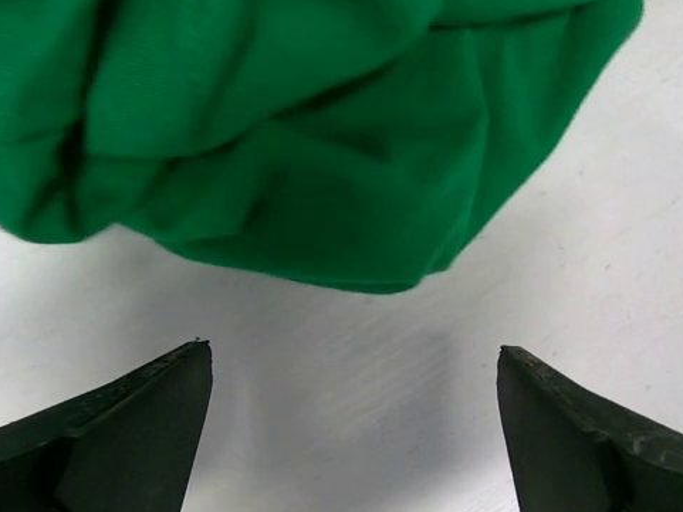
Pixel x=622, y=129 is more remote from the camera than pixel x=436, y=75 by five centimetres.
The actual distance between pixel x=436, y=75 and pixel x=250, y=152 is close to five centimetres.
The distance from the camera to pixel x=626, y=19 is fourteen centimetres.
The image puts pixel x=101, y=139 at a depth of eleven centimetres.
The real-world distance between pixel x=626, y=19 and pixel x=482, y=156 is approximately five centimetres.
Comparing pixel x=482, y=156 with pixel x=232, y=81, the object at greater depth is pixel x=482, y=156.
